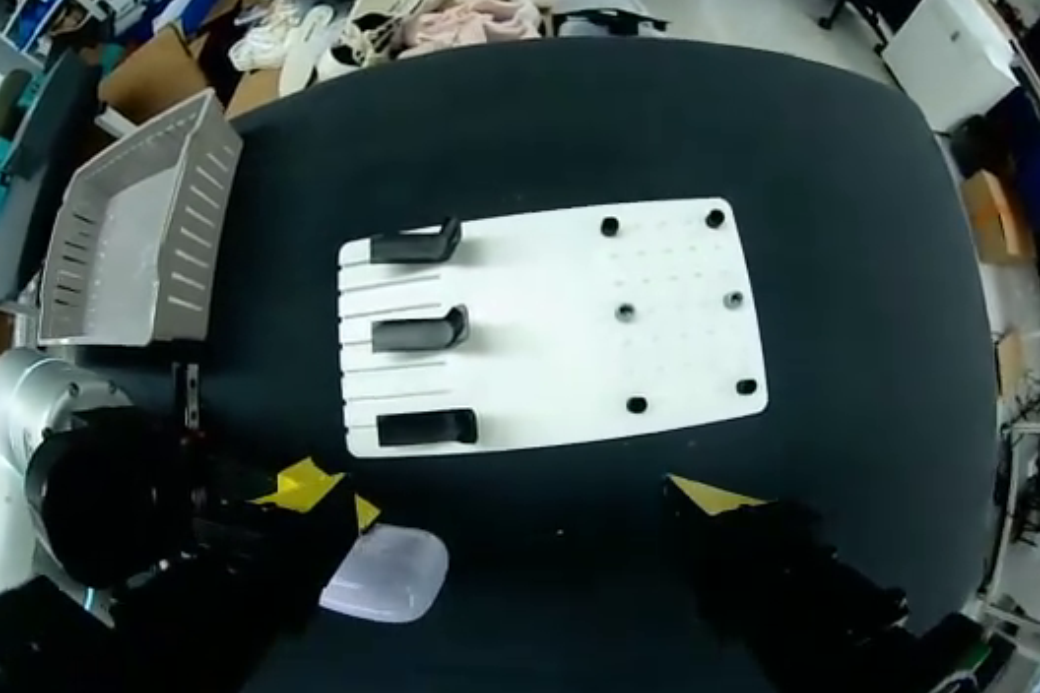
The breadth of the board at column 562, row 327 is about 158 millimeters.
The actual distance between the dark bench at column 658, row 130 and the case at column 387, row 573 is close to 343 millimeters.
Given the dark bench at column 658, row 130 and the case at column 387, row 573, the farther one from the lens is the dark bench.
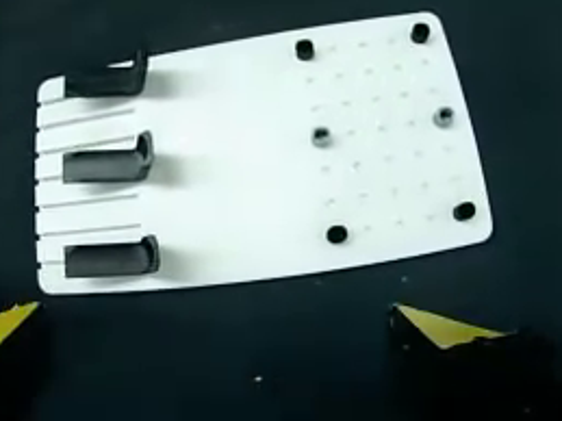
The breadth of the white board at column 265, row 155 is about 160 millimeters.
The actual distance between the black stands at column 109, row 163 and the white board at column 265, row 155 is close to 98 millimeters.
